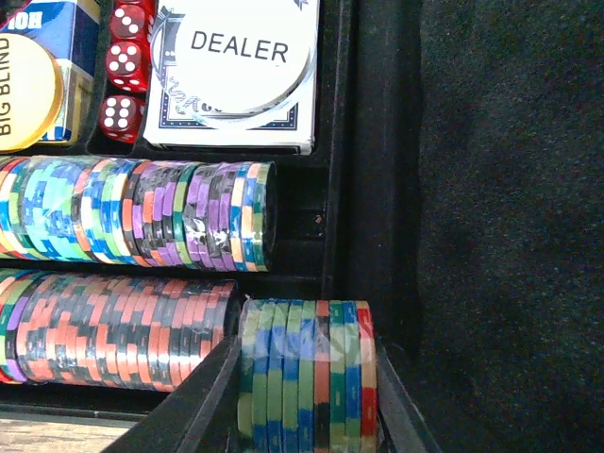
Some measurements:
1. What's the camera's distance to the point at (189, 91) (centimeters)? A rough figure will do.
13 cm.
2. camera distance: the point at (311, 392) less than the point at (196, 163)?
Yes.
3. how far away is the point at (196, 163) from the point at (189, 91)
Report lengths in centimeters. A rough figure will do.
3 cm.
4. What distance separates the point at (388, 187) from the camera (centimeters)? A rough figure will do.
12 cm.
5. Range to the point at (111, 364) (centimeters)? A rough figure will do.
12 cm.
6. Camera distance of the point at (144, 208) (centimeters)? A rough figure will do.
12 cm.
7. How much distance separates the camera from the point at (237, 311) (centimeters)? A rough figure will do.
13 cm.
